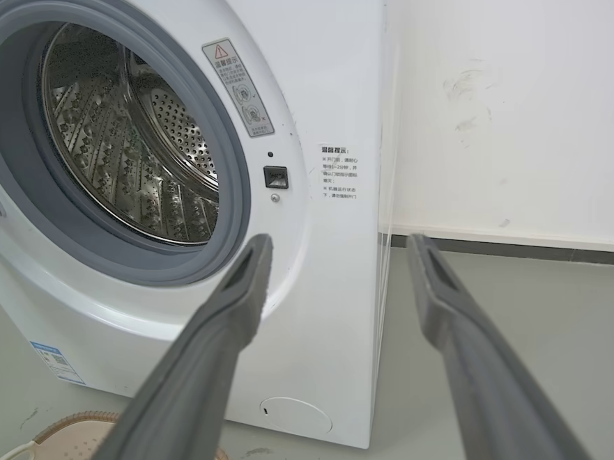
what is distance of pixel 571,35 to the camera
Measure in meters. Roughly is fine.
Roughly 0.62 meters.
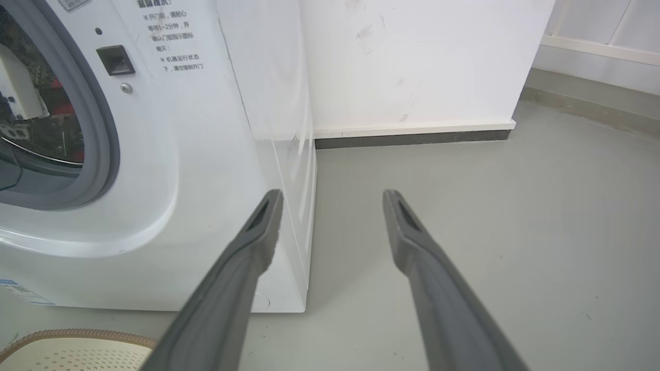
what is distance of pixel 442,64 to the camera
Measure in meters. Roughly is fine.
Roughly 0.73 meters.
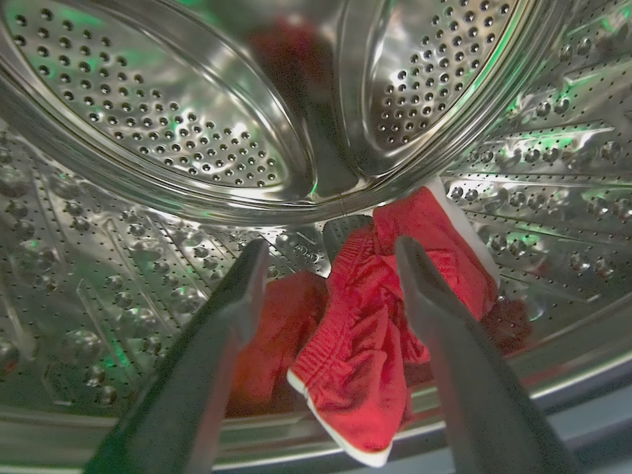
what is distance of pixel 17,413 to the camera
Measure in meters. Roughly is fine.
Roughly 0.13 meters.
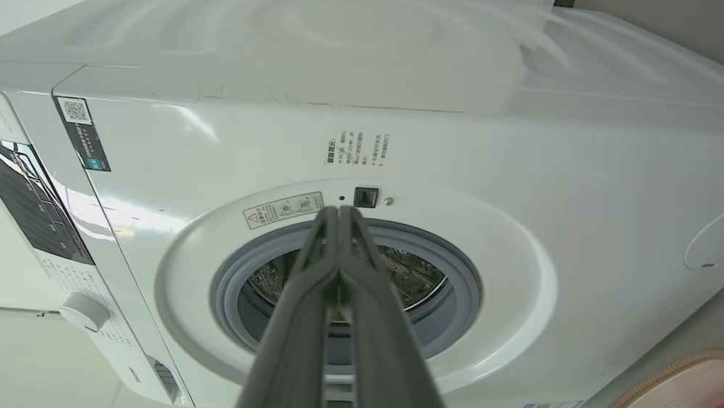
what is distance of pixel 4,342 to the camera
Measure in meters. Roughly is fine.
Roughly 1.21 meters.
